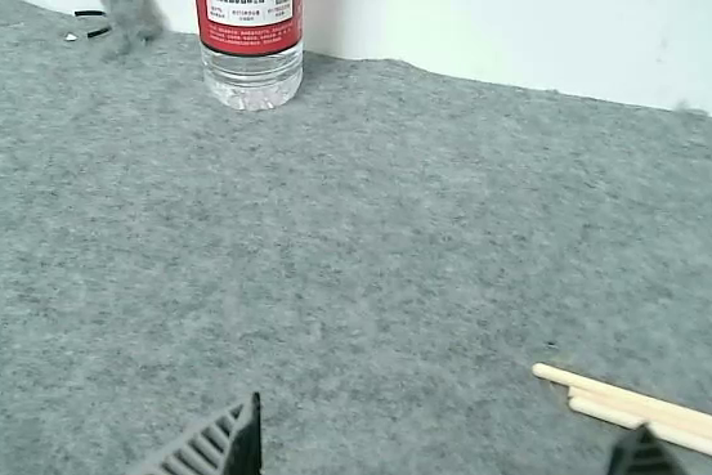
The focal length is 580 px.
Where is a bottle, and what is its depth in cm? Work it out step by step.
Position in the image: (250, 37)
Opposite edges: (202, 55), (301, 55)
Apparent size = 301 − 202 = 99 px
Actual size ≈ 5.9 cm
Distance from the camera = focal length × actual size ÷ apparent size = 580 × 5.9 ÷ 99 = 34.6 cm
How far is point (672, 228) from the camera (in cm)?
29.2
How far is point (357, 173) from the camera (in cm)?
31.8
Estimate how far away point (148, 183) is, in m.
0.311
